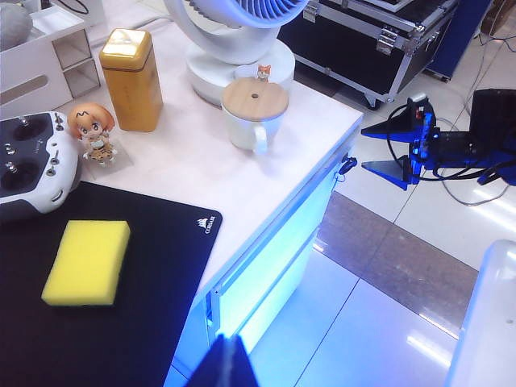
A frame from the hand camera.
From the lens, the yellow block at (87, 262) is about 41.5 centimeters away.
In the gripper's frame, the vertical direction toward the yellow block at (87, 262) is down.
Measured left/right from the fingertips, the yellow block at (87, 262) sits 19.3 centimeters to the left.
